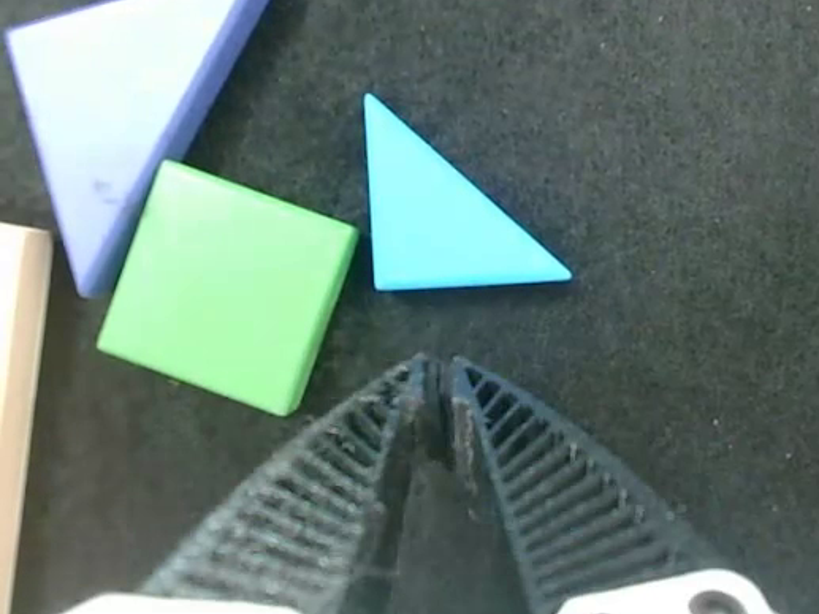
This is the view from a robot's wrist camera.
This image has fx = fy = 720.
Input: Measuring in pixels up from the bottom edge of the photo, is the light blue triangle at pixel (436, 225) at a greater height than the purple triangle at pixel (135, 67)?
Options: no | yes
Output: no
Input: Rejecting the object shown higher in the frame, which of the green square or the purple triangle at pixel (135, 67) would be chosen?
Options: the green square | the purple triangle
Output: the green square
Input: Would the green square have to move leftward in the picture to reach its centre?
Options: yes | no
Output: no
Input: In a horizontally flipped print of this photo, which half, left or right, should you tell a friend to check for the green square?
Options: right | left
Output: right
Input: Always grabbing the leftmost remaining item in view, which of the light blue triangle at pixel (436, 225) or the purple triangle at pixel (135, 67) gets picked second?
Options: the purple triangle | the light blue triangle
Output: the light blue triangle
